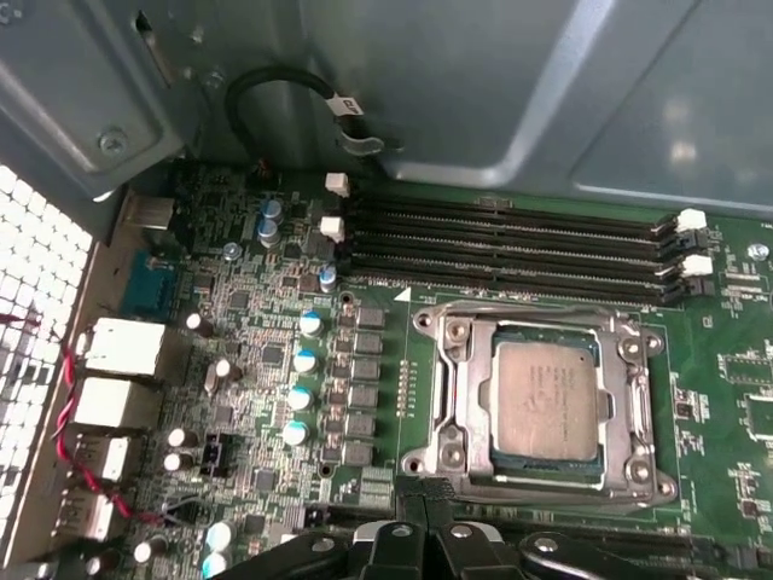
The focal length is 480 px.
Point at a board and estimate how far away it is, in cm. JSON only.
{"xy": [737, 361], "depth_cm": 19.5}
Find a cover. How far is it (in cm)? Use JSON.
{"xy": [639, 417], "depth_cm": 17.9}
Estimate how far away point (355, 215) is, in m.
0.200
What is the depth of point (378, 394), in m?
0.184
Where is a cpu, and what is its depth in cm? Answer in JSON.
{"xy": [547, 398], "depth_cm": 17.9}
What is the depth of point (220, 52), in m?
0.153
